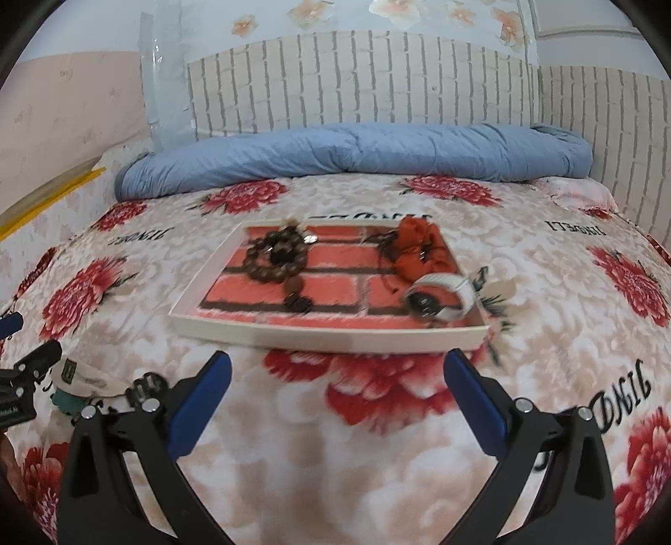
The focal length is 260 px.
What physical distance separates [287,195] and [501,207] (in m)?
0.54

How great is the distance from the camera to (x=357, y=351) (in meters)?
0.23

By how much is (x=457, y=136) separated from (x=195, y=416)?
0.97 metres

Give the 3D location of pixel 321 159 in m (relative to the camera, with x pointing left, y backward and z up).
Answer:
(0.047, -0.741, 0.356)

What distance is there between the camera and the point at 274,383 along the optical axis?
21.5 cm

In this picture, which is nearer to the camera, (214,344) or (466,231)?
(214,344)

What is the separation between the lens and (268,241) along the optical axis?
0.37m

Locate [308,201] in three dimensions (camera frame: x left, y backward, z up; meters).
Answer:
(0.066, -0.581, 0.171)

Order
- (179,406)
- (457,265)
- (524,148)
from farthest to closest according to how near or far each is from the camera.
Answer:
(524,148) > (457,265) > (179,406)

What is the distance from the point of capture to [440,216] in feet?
1.59

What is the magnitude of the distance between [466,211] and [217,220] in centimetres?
54.2

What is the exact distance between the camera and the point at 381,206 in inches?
20.72

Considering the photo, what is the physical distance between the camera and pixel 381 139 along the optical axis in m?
0.74

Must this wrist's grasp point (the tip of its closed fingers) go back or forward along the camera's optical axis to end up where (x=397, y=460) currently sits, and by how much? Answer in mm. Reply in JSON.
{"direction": "forward", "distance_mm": 23}

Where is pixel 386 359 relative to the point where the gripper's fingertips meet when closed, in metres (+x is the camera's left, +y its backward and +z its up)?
(-0.047, -0.105, -0.044)

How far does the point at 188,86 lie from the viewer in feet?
2.87

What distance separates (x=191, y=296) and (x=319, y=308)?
0.521 ft

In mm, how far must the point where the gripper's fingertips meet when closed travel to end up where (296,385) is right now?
111

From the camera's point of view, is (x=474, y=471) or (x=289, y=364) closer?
(x=474, y=471)

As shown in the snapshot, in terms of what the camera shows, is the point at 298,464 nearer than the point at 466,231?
Yes

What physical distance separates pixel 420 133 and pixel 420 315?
73.9cm

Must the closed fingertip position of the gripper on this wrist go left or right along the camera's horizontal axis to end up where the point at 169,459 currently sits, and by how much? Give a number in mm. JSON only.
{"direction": "left", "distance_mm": 43}

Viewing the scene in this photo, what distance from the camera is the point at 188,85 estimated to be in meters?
0.87

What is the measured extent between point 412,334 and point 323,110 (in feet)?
3.71

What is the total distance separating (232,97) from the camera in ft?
3.09

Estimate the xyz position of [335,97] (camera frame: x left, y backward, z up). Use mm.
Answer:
(5, -964, 799)

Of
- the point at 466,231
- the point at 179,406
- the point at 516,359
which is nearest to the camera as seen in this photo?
the point at 179,406
